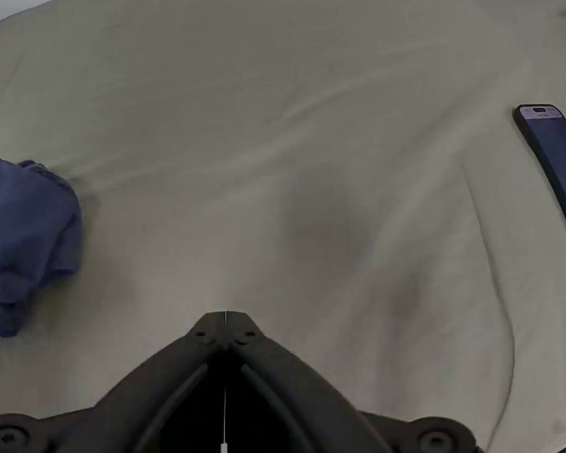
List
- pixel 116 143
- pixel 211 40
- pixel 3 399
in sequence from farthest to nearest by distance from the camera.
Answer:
1. pixel 211 40
2. pixel 116 143
3. pixel 3 399

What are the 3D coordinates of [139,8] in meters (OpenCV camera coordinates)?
(-0.258, -0.404, 0.435)

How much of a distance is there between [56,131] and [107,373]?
0.265 meters

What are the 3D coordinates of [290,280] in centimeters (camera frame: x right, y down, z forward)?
(0.5, 3.4, 19.4)

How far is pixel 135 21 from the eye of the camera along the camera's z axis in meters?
0.396

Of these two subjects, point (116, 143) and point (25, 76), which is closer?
point (116, 143)

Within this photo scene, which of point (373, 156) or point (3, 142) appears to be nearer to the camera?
point (373, 156)

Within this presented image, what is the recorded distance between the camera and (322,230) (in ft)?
0.683

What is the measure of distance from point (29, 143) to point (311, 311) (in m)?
0.342

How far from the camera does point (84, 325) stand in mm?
178

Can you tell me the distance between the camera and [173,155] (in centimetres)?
24.0

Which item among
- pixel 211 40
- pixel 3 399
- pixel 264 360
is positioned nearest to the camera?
pixel 264 360

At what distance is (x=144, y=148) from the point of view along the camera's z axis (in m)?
0.246

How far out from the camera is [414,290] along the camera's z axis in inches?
7.34

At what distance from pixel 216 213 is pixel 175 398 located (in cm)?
16.1

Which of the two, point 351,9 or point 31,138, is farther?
point 351,9

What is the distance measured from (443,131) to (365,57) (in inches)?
4.77

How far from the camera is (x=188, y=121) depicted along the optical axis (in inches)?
10.17

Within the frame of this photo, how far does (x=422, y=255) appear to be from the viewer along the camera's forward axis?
19.6cm

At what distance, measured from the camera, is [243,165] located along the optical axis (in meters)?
0.232

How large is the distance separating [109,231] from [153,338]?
0.295 feet

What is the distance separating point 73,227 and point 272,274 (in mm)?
155

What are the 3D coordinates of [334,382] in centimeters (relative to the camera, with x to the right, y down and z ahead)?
(3.2, 8.9, 16.5)
